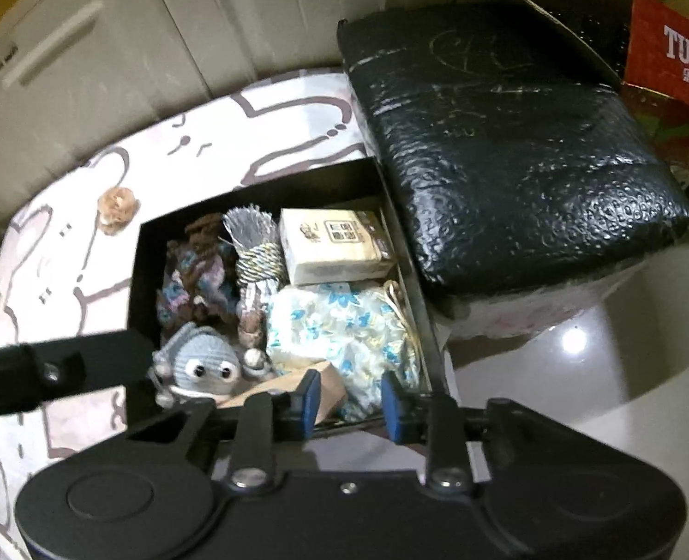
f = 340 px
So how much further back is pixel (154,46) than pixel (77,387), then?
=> roughly 23.6 centimetres
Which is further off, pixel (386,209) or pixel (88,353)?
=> pixel (386,209)
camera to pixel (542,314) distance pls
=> roughly 25.7 centimetres
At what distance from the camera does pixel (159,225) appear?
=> roughly 24.7 centimetres
